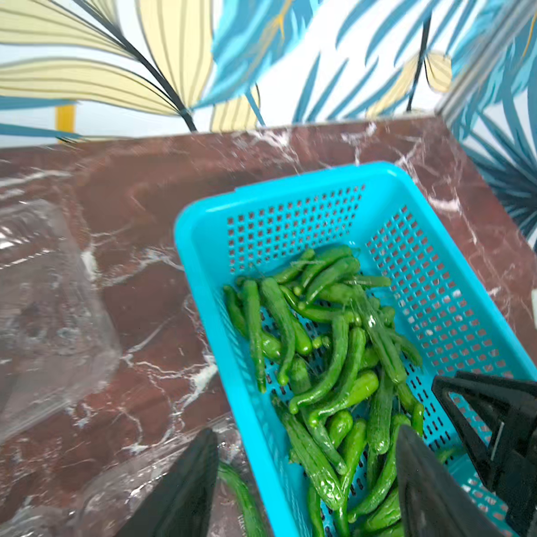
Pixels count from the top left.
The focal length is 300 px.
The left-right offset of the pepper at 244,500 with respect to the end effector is 5.1 cm to the left.
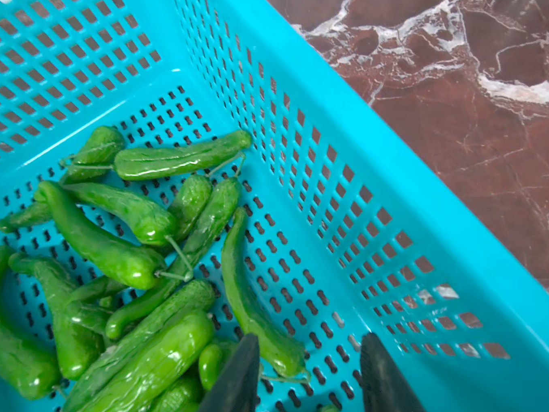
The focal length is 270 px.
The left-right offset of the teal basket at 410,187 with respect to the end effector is 3.3 cm to the right.
